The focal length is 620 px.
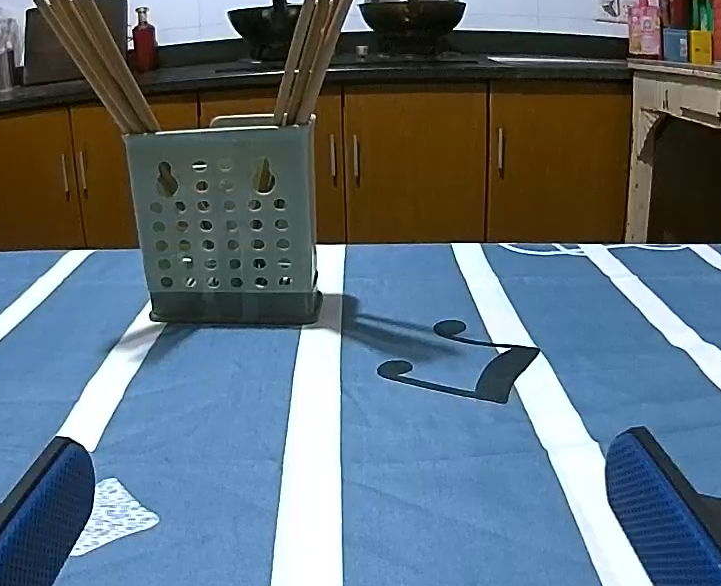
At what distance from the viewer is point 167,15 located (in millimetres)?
1960

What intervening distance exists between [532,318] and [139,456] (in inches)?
11.61

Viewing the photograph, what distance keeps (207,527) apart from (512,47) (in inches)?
82.13

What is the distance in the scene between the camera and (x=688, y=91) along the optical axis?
3.807 feet

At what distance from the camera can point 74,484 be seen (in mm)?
101

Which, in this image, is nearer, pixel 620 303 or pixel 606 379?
pixel 606 379

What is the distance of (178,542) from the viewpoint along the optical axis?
0.244 metres

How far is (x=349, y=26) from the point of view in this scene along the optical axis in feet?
6.407

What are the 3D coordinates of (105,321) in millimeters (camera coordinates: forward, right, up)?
(456, -200, -24)

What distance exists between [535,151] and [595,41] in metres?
0.753

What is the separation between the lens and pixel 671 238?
1.683 m

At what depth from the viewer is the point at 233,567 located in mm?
233

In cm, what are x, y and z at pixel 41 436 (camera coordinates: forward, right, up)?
(30.9, -17.9, -8.3)

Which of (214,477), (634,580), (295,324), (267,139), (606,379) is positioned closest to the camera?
(634,580)

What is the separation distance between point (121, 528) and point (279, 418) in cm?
11.4

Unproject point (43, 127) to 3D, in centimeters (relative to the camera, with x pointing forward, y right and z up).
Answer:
(154.8, -90.3, 46.2)

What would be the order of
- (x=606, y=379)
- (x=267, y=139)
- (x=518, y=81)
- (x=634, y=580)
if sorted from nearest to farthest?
(x=634, y=580)
(x=606, y=379)
(x=267, y=139)
(x=518, y=81)

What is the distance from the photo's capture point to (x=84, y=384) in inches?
14.39

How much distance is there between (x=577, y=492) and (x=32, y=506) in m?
0.248

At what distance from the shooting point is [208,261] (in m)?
0.439

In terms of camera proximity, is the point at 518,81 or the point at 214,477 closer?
the point at 214,477

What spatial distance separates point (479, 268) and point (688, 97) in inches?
37.47
